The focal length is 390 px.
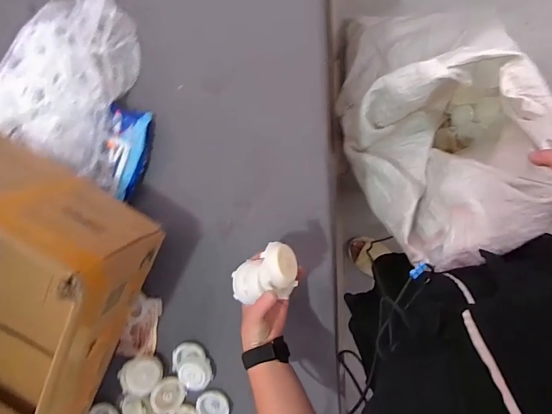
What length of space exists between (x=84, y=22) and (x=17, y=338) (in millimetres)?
602

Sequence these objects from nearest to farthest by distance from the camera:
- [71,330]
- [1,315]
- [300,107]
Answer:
[71,330] < [300,107] < [1,315]

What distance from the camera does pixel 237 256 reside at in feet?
2.12

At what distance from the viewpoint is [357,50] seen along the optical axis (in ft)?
3.66

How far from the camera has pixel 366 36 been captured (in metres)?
1.10

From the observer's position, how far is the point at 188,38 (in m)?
0.64

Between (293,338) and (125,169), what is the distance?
1.284 ft

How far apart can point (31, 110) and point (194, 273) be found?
36.2 cm

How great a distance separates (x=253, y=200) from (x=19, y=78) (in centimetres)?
40.7

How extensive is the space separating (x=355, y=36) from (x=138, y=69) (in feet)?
2.34

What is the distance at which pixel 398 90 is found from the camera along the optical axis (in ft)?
2.30

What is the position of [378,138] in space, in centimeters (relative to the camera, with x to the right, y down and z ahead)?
(20.8, -13.8, 77.2)

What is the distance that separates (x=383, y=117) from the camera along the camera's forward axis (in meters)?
0.77

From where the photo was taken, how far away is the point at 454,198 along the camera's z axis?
0.64 m

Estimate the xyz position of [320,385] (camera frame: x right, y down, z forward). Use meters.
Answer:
(0.074, 0.297, 0.623)

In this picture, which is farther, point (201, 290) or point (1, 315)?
point (1, 315)

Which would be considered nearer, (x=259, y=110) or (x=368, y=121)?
(x=259, y=110)

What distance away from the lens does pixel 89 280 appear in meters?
0.46

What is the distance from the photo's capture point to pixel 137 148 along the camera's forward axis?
64.9 centimetres

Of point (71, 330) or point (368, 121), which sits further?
point (368, 121)

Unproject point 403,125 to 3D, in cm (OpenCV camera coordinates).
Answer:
(28.0, -17.6, 83.3)

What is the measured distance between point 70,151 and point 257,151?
0.29 meters

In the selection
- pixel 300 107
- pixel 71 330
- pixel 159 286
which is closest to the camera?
pixel 71 330
